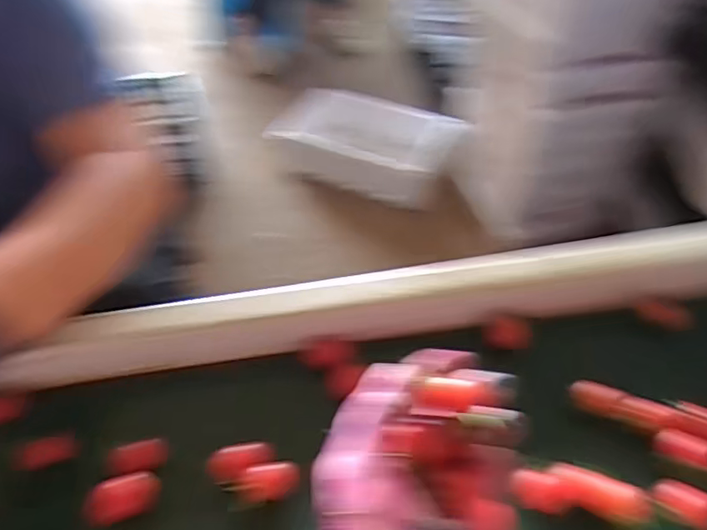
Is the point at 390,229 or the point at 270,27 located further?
the point at 270,27

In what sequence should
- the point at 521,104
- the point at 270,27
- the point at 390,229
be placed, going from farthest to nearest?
the point at 270,27
the point at 390,229
the point at 521,104

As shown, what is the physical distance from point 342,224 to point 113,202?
1.002 meters

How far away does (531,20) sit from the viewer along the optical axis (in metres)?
0.946

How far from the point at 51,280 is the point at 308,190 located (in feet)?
3.609

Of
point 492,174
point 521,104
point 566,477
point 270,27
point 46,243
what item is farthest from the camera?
point 270,27

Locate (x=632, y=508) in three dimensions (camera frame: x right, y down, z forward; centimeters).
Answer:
(19.2, 16.8, 37.7)

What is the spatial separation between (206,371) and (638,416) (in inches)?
14.86

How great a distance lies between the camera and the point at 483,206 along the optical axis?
1288 mm

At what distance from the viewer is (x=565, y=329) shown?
1.834 feet

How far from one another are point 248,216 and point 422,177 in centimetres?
46.7

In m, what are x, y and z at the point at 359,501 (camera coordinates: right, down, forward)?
(0.003, 0.118, 0.273)

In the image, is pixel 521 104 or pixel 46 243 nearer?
pixel 46 243

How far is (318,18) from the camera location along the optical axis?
5.757 ft

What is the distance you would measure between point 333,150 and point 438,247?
393mm

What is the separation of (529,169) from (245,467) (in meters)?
0.939

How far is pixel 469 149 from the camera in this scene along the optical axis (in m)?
1.321

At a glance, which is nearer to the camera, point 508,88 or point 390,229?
point 508,88

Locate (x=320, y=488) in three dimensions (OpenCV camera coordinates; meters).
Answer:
(-0.016, 0.112, 0.274)

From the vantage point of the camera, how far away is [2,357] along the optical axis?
0.392 metres

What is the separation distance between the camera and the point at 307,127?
1.491 meters

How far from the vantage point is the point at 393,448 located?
0.287 metres

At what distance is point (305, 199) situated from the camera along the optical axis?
4.897 feet
